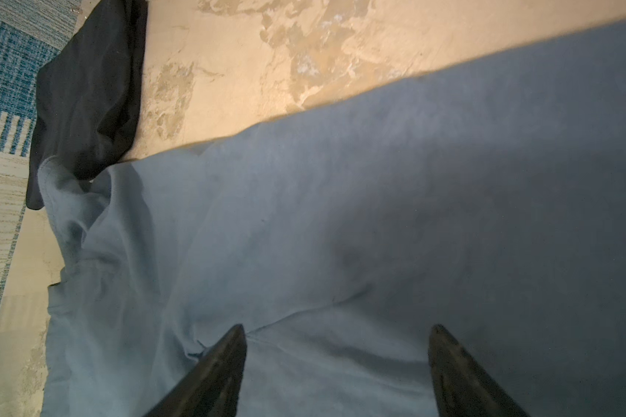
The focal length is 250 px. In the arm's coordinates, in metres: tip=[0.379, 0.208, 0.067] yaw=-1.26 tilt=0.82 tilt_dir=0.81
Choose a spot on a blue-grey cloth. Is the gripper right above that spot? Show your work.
Blue-grey cloth: pixel (409, 214)
Spot straight below the gripper: (375, 321)
Gap right in the image ≈ 0.023 m
Gap up in the image ≈ 0.052 m
Image right, in the arm's axes = (cos(yaw), sin(yaw)) = (cos(-1.26), sin(-1.26)) = (0.306, -0.952)
Image up, in the arm's axes = (-sin(yaw), cos(yaw)) = (0.952, 0.306)
Move = gap right × image right + gap up × image up = 0.023 × (0.306, -0.952) + 0.052 × (0.952, 0.306) = (0.057, -0.006) m
New position = tip + move = (0.379, 0.208) + (0.057, -0.006) = (0.436, 0.202) m
Distance to move = √(0.057² + (-0.006)²) = 0.057 m
Lined up (within 0.02 m)? 0.057 ≥ 0.02, so no
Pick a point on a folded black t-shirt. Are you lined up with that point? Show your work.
Folded black t-shirt: pixel (91, 80)
Spot straight below the gripper: (375, 321)
Gap right in the image ≈ -0.340 m
Gap up in the image ≈ 0.239 m
Image right, in the arm's axes = (cos(yaw), sin(yaw)) = (cos(-1.26), sin(-1.26)) = (0.306, -0.952)
Image up, in the arm's axes = (-sin(yaw), cos(yaw)) = (0.952, 0.306)
Move = gap right × image right + gap up × image up = -0.340 × (0.306, -0.952) + 0.239 × (0.952, 0.306) = (0.123, 0.397) m
New position = tip + move = (0.379, 0.208) + (0.123, 0.397) = (0.502, 0.605) m
Distance to move = √(0.123² + 0.397²) = 0.416 m
Lined up (within 0.02 m)? 0.416 ≥ 0.02, so no
